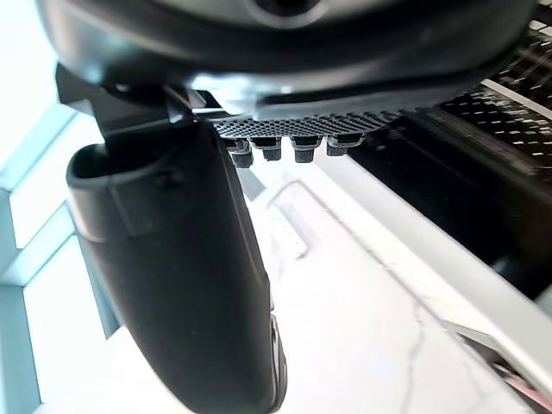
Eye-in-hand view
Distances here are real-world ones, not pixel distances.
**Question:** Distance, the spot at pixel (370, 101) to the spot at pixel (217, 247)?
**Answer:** 0.04 m

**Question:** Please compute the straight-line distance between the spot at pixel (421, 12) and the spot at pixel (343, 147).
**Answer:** 0.09 m

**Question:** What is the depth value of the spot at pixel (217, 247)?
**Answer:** 0.05 m

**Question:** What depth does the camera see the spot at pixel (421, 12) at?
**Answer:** 0.04 m

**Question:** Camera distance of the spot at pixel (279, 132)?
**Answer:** 0.09 m

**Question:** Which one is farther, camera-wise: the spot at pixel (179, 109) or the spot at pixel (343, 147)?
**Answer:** the spot at pixel (343, 147)

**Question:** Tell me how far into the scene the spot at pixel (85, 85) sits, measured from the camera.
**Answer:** 0.05 m

